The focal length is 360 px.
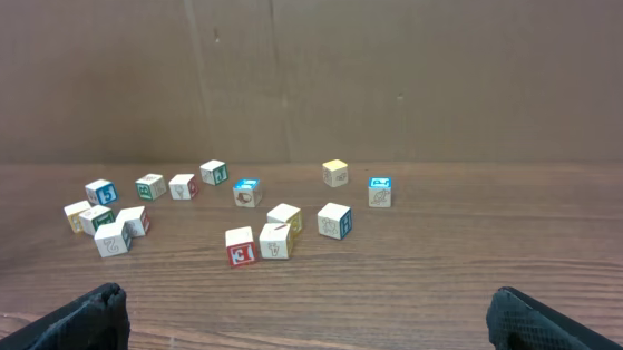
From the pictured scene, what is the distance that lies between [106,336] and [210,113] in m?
0.58

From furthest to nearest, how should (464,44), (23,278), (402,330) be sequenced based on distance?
(464,44)
(23,278)
(402,330)

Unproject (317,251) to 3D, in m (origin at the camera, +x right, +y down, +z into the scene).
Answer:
(0.007, 0.088, 0.418)

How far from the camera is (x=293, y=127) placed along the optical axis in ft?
2.03

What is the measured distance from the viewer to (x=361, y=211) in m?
0.49

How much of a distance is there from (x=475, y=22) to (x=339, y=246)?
36.1cm

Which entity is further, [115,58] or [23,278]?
[115,58]

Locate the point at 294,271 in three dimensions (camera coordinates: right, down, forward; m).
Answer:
(-0.018, 0.103, 0.389)

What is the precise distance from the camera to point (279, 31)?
0.55 m

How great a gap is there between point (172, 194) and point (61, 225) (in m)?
0.15

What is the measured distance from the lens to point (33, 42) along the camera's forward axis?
2.114 ft

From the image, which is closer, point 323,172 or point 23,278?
point 23,278

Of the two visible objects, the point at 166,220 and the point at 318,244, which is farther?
the point at 166,220

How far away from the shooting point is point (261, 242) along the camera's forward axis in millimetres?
398

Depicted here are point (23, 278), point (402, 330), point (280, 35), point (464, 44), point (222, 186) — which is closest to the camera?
point (402, 330)

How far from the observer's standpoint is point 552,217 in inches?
17.07

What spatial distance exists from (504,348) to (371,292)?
274 mm

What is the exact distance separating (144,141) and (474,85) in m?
0.59

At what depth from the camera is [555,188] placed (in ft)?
1.62

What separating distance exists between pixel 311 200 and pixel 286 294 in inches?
7.34

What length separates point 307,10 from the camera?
0.53 m

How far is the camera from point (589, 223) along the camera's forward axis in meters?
0.42

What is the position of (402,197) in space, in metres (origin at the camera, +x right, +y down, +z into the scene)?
(0.129, 0.032, 0.509)
